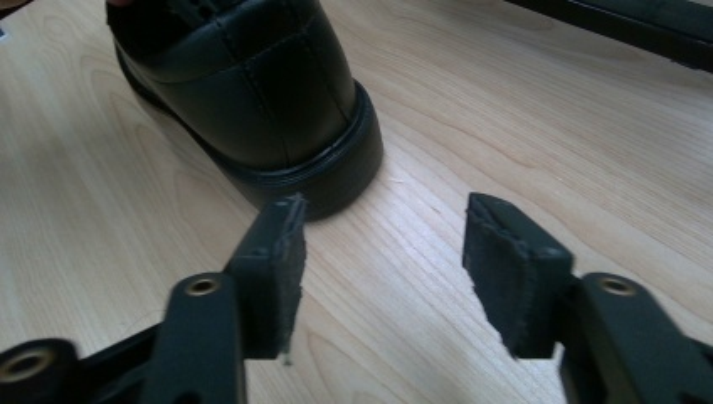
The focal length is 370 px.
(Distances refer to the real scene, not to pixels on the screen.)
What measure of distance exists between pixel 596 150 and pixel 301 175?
0.461 feet

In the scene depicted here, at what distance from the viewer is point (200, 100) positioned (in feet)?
0.434

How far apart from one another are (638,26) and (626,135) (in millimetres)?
68

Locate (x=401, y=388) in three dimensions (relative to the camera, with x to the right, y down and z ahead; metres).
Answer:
(0.018, 0.072, 0.141)

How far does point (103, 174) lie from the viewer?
0.748ft

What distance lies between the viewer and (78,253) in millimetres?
202

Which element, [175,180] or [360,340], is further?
[175,180]

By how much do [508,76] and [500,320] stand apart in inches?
6.68

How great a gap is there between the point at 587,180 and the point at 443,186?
0.214ft

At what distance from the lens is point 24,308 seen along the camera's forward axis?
7.50 inches

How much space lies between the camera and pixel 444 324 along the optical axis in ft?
0.490

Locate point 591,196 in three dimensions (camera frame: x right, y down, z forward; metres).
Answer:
(0.106, -0.002, 0.164)

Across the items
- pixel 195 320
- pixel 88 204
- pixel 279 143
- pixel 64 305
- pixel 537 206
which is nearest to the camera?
pixel 195 320

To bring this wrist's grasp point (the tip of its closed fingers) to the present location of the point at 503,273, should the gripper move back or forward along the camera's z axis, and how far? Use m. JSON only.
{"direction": "back", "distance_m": 0.036}

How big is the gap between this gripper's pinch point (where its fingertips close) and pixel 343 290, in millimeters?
63

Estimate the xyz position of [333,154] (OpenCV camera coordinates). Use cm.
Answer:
(-0.9, -2.0, 15.6)

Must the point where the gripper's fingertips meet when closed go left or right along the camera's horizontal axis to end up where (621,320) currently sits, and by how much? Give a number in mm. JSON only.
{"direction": "right", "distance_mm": 32}

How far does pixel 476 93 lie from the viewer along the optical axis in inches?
8.06

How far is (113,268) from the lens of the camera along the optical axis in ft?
0.631

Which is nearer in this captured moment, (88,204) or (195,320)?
(195,320)

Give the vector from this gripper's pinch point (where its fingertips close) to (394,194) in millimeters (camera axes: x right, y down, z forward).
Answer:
(10, -10, 70)

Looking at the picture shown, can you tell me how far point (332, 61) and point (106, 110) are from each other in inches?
8.10

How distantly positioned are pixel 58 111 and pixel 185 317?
294 mm

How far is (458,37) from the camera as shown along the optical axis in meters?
0.229

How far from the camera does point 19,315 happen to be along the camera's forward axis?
0.621 feet

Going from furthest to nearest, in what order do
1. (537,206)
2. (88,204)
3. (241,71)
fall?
(88,204), (537,206), (241,71)

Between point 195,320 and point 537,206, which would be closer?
point 195,320
